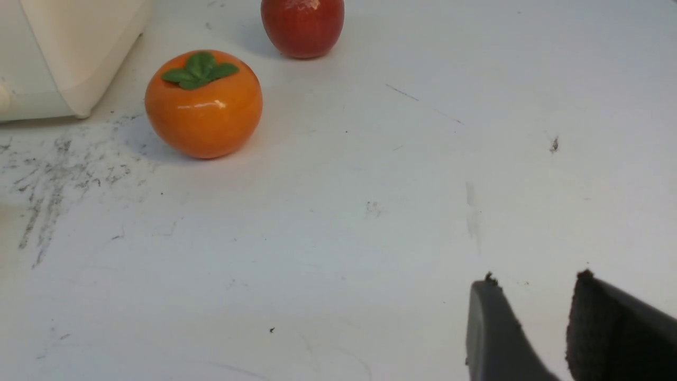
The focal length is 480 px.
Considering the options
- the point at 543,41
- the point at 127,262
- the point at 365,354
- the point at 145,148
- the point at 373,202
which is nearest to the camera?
the point at 365,354

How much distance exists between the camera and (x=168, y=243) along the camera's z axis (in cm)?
30.0

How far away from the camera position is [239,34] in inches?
20.97

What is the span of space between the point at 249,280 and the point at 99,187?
14.8 cm

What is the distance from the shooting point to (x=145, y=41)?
0.526 m

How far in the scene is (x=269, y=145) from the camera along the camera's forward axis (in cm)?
37.4

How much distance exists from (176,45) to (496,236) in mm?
400

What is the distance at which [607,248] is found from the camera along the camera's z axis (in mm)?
284

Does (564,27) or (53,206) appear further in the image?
(564,27)

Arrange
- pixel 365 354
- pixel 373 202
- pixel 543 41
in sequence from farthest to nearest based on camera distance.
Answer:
pixel 543 41
pixel 373 202
pixel 365 354

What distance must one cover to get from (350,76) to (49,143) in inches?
10.25

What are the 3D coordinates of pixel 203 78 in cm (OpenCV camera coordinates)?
(-10.0, -8.3, 33.2)

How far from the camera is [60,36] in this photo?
0.346 meters

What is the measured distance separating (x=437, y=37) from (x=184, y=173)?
0.306 metres

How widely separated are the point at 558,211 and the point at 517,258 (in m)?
0.053

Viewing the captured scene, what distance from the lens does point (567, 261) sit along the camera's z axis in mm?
278

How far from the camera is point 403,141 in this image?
37.1 centimetres

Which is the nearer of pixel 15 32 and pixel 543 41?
pixel 15 32

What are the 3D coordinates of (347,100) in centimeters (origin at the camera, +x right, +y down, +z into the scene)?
(-0.1, -8.6, 42.0)

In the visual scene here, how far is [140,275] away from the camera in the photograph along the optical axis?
0.923 feet

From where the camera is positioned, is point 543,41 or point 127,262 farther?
point 543,41

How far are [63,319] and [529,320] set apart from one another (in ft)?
0.815

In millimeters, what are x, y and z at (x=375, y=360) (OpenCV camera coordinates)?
(13, 79, 236)
